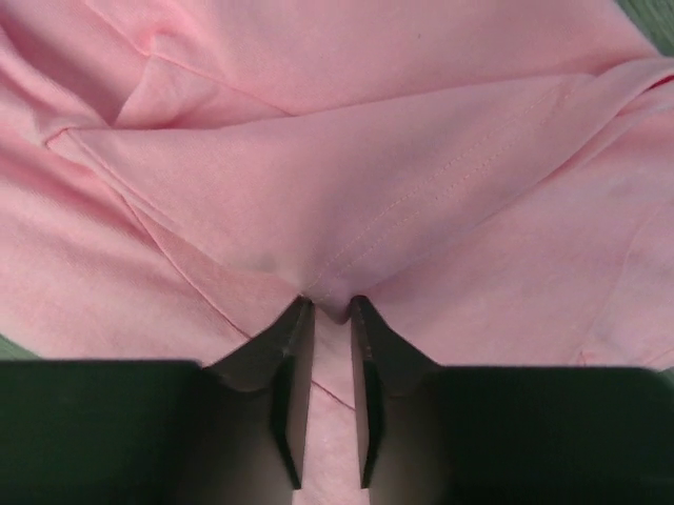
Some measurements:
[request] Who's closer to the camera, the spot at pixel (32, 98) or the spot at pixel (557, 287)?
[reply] The spot at pixel (32, 98)
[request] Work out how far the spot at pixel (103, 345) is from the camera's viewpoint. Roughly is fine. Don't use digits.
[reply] Fifteen centimetres
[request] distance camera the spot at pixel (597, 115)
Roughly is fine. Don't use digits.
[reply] Thirteen centimetres
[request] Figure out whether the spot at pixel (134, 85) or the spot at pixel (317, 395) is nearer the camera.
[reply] The spot at pixel (134, 85)
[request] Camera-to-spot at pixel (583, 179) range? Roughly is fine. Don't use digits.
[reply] Fourteen centimetres
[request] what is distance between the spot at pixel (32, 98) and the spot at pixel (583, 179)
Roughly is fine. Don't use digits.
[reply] Eighteen centimetres
